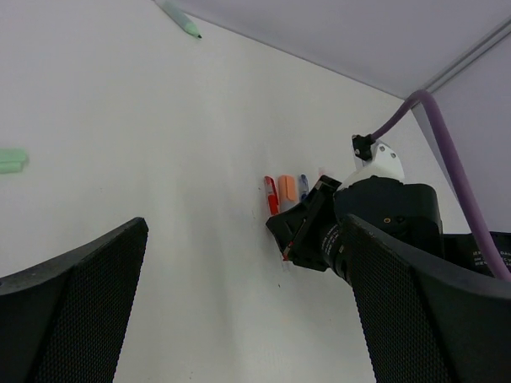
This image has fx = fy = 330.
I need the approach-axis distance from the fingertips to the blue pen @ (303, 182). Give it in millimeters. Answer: 249
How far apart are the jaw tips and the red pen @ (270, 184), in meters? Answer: 0.326
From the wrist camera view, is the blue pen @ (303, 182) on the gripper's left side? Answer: No
